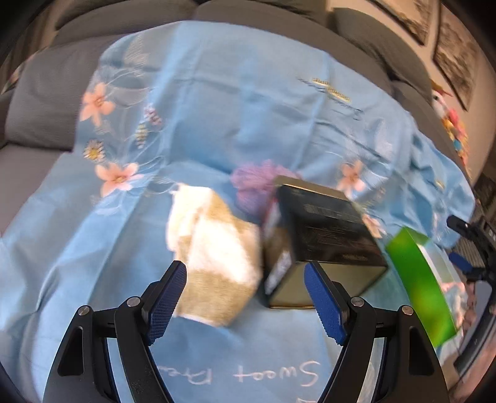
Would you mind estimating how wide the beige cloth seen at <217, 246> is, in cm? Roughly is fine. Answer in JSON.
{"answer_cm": 10}

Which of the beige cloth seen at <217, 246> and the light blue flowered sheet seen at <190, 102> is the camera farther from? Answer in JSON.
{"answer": "light blue flowered sheet"}

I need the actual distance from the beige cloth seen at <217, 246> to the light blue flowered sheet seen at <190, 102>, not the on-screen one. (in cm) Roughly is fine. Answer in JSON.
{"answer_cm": 27}

